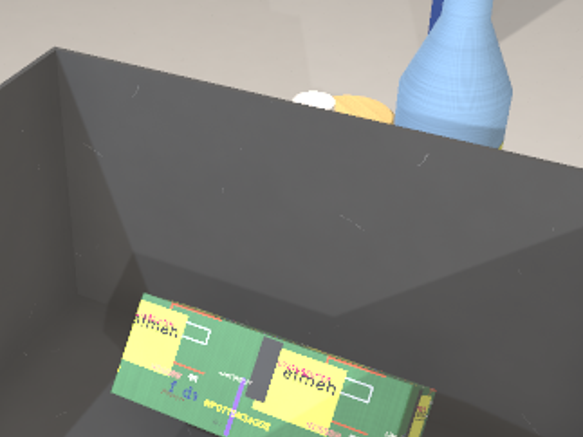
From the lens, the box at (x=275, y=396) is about 62.5 centimeters away.
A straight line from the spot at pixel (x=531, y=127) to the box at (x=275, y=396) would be 193.4 centimeters long.
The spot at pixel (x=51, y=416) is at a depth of 71.4 centimeters.
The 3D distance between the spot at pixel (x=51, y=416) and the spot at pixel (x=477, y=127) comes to 35.3 centimeters.
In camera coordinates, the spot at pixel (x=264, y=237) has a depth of 71.4 centimeters.
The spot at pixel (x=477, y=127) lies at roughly 72.8 centimeters from the camera.
